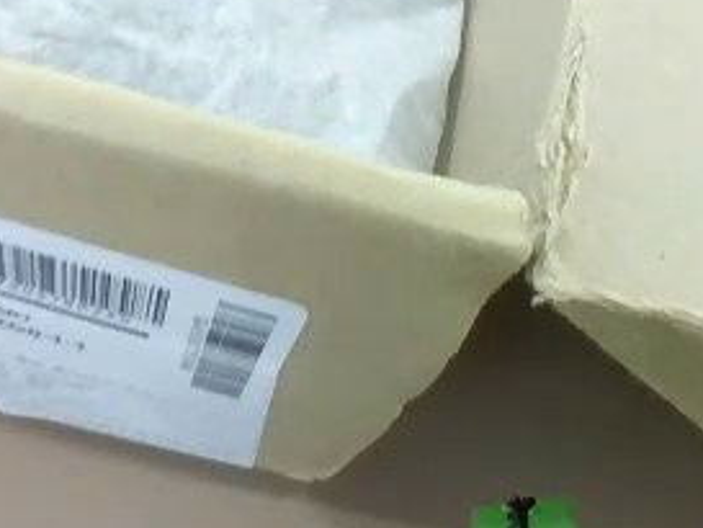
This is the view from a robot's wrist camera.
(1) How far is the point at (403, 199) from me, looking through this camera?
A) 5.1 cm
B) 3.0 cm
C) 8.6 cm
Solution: C)
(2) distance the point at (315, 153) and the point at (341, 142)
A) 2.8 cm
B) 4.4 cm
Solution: B)
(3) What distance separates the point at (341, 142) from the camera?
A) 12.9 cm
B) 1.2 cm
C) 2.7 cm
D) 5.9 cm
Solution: A)
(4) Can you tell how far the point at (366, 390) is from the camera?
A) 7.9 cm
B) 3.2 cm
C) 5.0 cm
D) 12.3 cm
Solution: D)
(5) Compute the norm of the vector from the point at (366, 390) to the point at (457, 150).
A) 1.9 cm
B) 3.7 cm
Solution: B)
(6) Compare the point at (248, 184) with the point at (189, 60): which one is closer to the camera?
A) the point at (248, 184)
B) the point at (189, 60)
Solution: A)
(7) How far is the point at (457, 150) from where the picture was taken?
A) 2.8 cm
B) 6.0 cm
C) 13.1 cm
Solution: C)
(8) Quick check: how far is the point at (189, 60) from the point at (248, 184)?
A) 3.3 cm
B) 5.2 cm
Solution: B)
